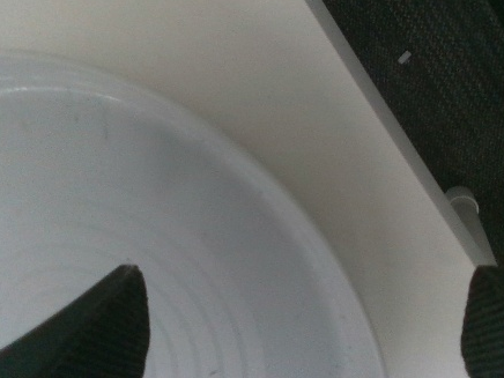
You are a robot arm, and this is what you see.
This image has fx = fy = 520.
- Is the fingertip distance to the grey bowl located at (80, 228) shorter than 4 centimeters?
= No.
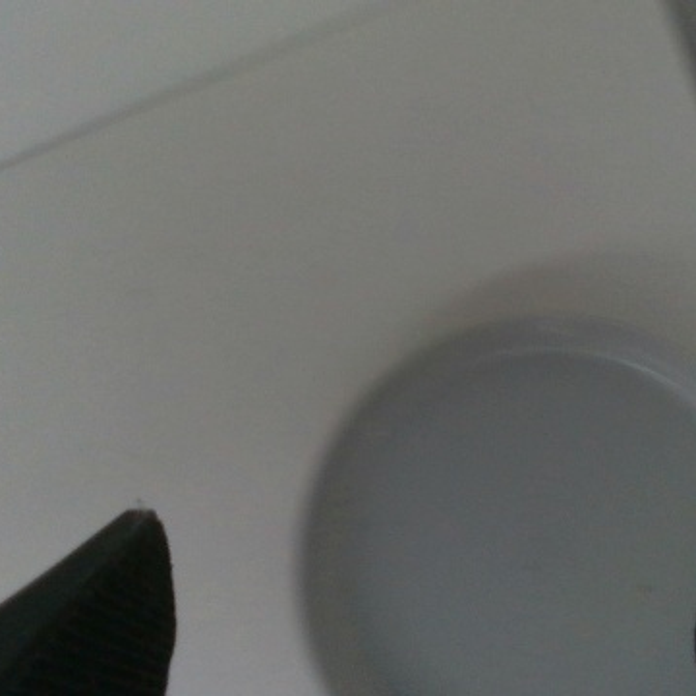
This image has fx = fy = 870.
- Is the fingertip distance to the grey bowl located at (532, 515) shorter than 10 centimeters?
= No.
